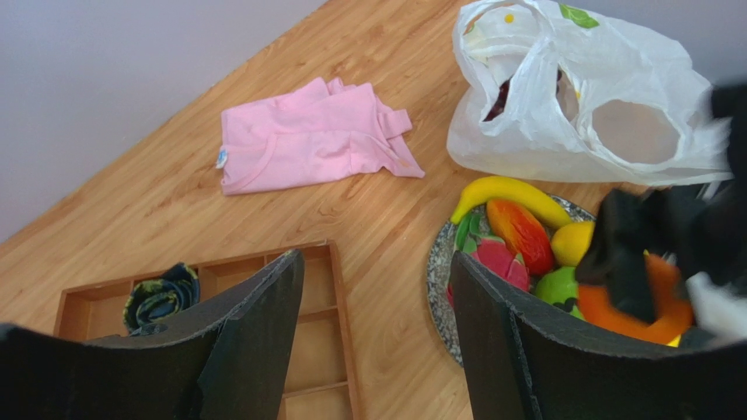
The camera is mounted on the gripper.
- Measure the gap from the fingertips to the lemon near (571, 243). Round it.
- 37 centimetres
